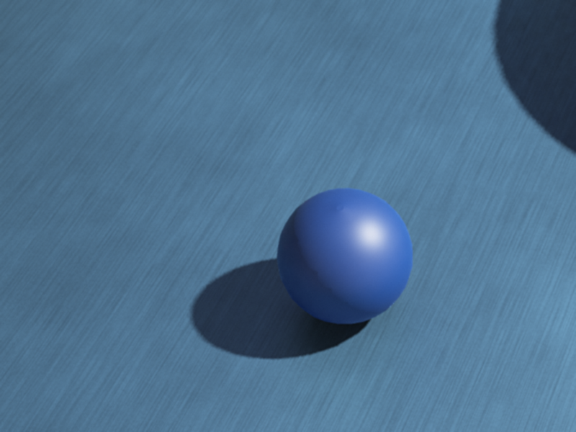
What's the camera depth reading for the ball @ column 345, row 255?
approximately 0.397 meters
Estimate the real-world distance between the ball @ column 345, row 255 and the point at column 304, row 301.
approximately 0.020 meters
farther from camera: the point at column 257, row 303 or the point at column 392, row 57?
the point at column 392, row 57
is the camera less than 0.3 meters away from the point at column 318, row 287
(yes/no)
no
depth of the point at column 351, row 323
approximately 0.413 meters
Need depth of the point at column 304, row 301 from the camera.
approximately 0.407 meters
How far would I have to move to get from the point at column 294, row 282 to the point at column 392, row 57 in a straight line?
approximately 0.134 meters
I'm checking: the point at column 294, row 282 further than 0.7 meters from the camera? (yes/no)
no
